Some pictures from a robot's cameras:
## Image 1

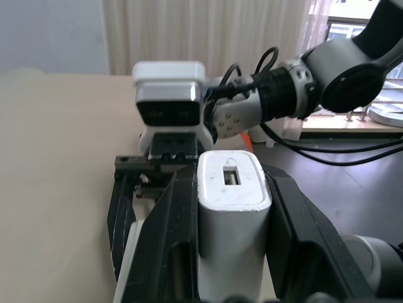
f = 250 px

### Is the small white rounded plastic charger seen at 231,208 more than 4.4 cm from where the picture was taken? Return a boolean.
true

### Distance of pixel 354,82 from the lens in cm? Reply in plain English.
Pixel 354,82 appears at a camera distance of 25.6 cm.

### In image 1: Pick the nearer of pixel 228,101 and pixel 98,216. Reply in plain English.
Of pixel 228,101 and pixel 98,216, the one in front from the camera's view is pixel 98,216.

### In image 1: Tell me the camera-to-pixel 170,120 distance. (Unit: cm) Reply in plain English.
From the lens, pixel 170,120 is about 18.5 cm away.

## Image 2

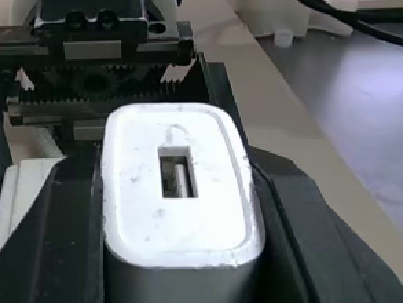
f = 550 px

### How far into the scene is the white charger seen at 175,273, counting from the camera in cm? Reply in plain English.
In this image, the depth of the white charger seen at 175,273 is roughly 7.2 cm.

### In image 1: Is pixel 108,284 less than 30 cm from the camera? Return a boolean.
true

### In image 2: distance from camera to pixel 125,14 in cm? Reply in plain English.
Pixel 125,14 lies at roughly 17.4 cm from the camera.

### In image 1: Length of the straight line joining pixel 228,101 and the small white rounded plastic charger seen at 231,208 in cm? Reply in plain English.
Taking depth into account, pixel 228,101 and the small white rounded plastic charger seen at 231,208 are 21.3 cm apart.

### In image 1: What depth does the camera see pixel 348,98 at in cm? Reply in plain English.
Pixel 348,98 appears at a camera distance of 26.8 cm.

